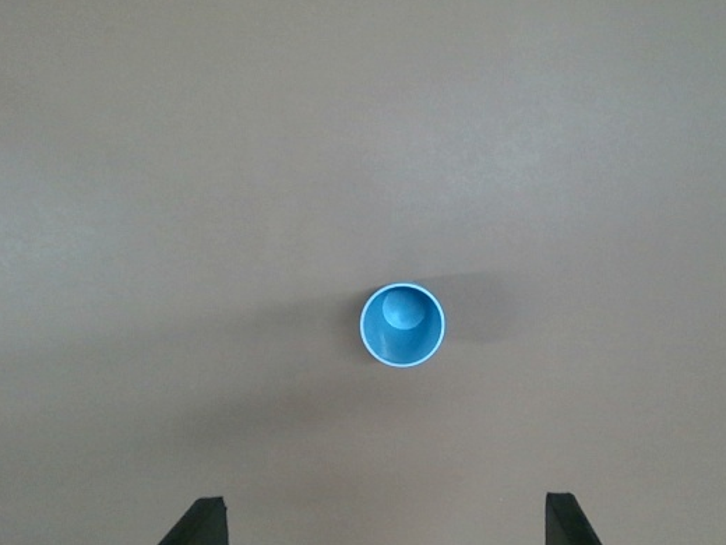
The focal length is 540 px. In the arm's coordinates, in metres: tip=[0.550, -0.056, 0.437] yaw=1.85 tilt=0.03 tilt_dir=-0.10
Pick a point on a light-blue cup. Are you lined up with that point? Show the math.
Light-blue cup: at (401, 319)
Where the gripper would land: (412, 305)
Offset right in the image ≈ -0.013 m
Offset up in the image ≈ -0.016 m
Image right, in the arm's axes = (cos(yaw), sin(yaw)) = (cos(1.85), sin(1.85)) = (-0.276, 0.961)
Image up, in the arm's axes = (-sin(yaw), cos(yaw)) = (-0.961, -0.276)
Move = offset right × image right + offset up × image up = -0.013 × (-0.276, 0.961) + (-0.016) × (-0.961, -0.276) = (0.019, -0.008) m
New position = tip + move = (0.550, -0.056) + (0.019, -0.008) = (0.569, -0.064) m
Distance to move = √(0.019² + (-0.008)²) = 0.021 m
Lined up (within 0.02 m)? 0.021 ≥ 0.02, so no
